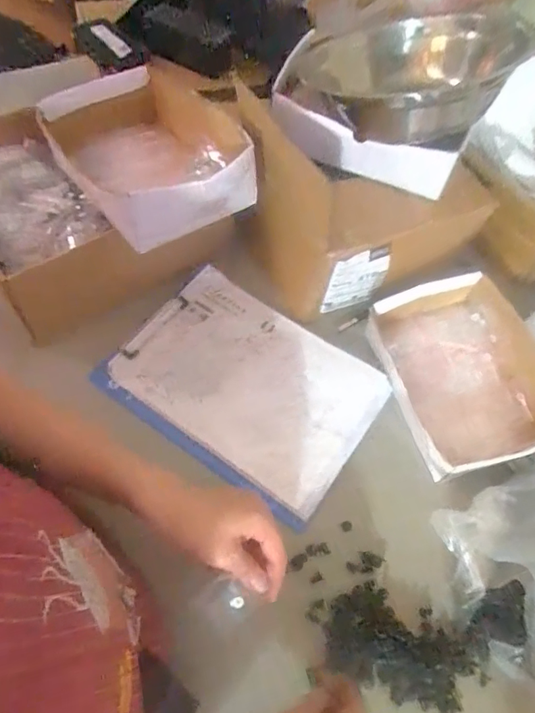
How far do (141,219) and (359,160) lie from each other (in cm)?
27.7

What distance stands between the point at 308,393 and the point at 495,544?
10.01 inches

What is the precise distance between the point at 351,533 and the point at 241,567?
5.95 inches

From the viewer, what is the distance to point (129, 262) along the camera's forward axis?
578mm

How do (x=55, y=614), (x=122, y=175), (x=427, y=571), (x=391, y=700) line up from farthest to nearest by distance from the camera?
(x=122, y=175) > (x=427, y=571) > (x=391, y=700) > (x=55, y=614)

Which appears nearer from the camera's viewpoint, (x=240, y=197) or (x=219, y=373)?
(x=240, y=197)

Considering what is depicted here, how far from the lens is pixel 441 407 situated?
603 mm

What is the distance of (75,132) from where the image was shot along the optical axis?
674 millimetres

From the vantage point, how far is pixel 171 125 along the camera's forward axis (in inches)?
26.63

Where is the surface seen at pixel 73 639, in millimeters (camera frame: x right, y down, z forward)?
(-106, 154, 244)

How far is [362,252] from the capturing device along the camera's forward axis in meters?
0.584

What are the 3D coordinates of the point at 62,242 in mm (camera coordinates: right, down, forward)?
(-246, -133, 573)

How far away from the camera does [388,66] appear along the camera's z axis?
24.79 inches

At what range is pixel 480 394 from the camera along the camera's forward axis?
61.6cm

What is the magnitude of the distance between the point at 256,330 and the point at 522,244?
395 millimetres

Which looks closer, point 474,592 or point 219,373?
point 474,592

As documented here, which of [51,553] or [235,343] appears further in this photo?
[235,343]

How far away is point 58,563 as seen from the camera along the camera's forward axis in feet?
0.907

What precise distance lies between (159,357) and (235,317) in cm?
11.6

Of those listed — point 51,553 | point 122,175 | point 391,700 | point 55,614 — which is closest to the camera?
point 55,614

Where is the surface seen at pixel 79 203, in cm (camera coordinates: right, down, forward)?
(-23.7, -18.8, 60.6)

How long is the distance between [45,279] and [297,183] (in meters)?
0.307

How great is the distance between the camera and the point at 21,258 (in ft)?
1.805
